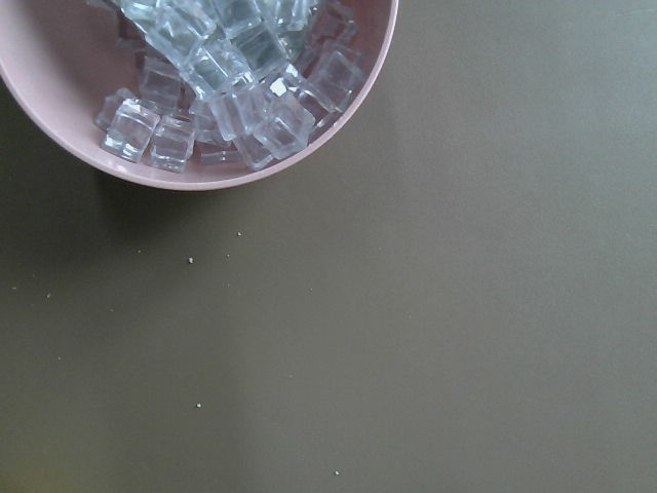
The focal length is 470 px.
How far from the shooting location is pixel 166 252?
32.3 cm

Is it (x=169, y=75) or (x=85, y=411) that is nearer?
(x=169, y=75)

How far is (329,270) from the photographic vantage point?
0.326 metres

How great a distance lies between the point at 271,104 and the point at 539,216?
201 millimetres

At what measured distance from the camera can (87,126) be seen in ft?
0.845

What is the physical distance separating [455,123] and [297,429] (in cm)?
23.7

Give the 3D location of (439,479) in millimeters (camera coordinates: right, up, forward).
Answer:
(77, -163, 330)

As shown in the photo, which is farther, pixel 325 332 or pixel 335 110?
pixel 325 332

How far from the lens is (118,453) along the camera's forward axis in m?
0.325

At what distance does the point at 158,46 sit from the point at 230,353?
7.71 inches

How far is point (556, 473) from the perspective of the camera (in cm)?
33.2

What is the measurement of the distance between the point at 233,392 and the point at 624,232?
0.292 metres

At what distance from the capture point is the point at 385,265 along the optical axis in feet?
1.071

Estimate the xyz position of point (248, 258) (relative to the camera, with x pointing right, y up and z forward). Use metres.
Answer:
(-0.055, -0.009, 0.324)

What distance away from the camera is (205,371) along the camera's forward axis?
325 millimetres

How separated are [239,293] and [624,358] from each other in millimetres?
272

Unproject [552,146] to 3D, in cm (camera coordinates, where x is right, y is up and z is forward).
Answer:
(15.4, 6.8, 32.7)

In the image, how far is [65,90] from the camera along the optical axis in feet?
0.843

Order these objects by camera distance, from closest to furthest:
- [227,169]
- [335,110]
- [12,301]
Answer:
[335,110], [227,169], [12,301]

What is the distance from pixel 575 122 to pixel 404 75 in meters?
0.122

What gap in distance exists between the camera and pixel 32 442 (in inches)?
12.73

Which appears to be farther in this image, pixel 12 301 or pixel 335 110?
pixel 12 301

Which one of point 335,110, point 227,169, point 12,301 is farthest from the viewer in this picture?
point 12,301
